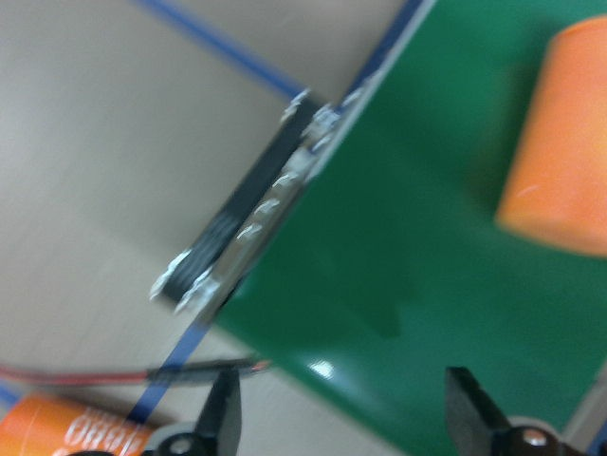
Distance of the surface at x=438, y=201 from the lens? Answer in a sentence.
It's roughly 0.184 m from the lens.
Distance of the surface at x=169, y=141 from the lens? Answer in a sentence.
It's roughly 0.247 m from the lens.
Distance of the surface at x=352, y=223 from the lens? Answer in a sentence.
It's roughly 0.181 m from the lens.
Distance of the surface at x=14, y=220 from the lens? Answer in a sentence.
It's roughly 0.239 m from the lens.
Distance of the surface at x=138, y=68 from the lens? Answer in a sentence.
It's roughly 0.246 m from the lens.
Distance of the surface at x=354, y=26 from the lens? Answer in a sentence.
It's roughly 0.257 m from the lens.
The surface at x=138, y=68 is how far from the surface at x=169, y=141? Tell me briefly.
roughly 0.044 m
